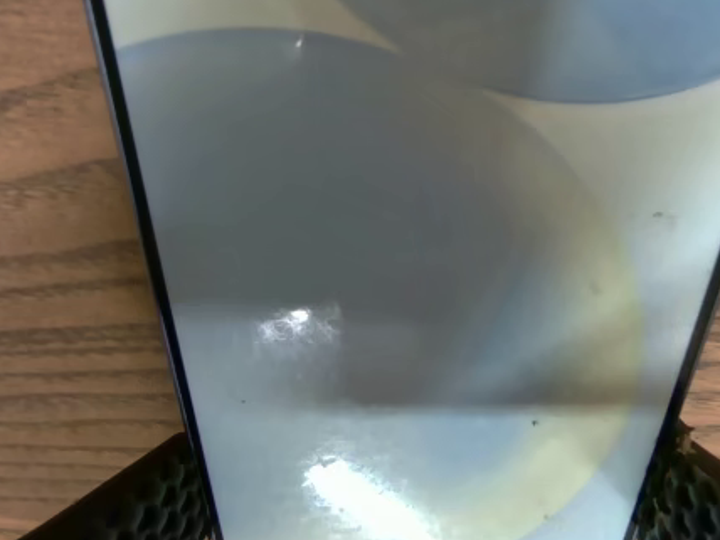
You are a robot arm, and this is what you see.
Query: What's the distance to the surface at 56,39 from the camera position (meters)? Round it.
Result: 0.09 meters
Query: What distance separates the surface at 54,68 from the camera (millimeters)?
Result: 92 millimeters
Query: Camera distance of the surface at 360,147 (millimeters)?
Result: 63 millimeters
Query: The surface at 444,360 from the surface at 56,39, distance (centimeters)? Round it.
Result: 8 centimeters
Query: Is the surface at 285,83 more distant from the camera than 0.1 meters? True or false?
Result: false
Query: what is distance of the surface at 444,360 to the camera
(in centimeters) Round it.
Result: 7 centimeters
